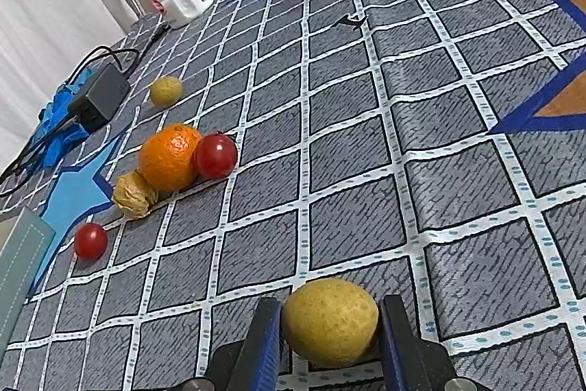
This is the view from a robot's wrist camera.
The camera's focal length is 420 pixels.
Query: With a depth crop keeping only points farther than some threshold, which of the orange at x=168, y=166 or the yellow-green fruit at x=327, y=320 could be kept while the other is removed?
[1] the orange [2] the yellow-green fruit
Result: [1] the orange
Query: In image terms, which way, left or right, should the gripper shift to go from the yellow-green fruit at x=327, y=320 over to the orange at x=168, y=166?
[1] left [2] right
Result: [1] left
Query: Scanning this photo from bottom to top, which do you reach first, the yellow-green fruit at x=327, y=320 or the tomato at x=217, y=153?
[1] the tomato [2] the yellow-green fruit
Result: [2] the yellow-green fruit
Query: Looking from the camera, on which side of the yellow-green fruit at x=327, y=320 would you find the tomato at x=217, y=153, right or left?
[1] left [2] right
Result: [1] left
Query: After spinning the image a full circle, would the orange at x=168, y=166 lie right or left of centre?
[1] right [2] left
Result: [2] left
